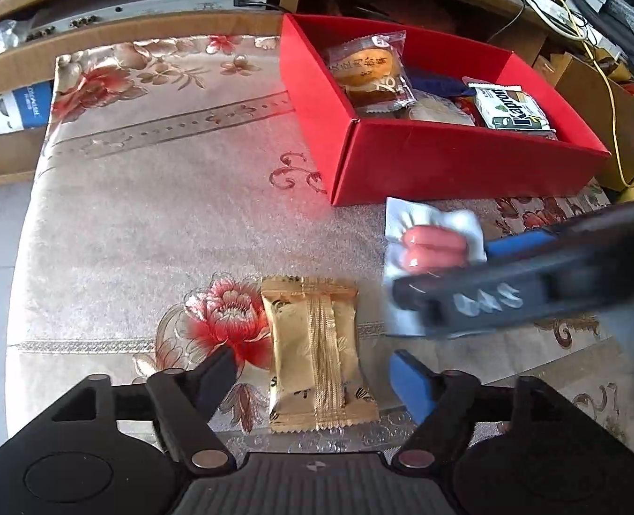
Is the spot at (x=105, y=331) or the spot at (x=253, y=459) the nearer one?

the spot at (x=253, y=459)

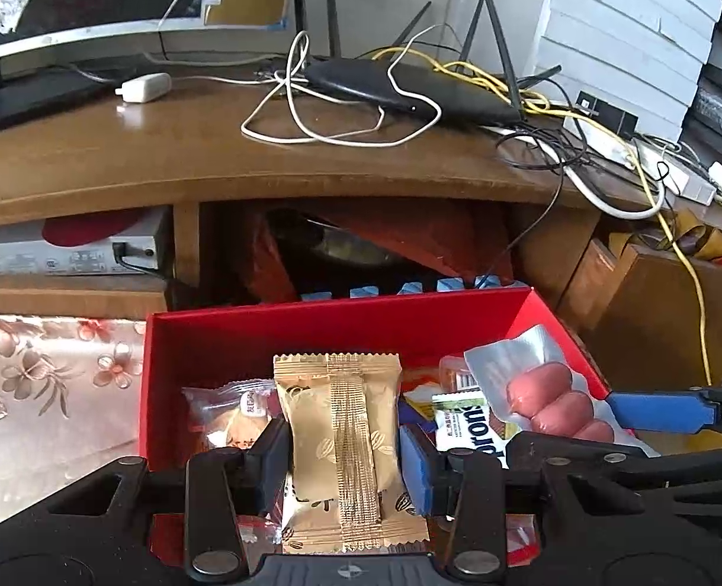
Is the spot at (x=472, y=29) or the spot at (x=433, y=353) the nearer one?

the spot at (x=433, y=353)

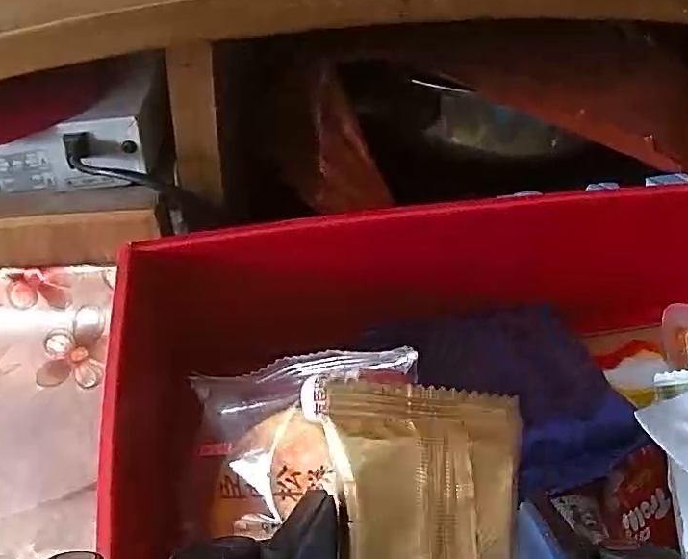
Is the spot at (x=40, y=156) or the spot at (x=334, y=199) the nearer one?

the spot at (x=40, y=156)

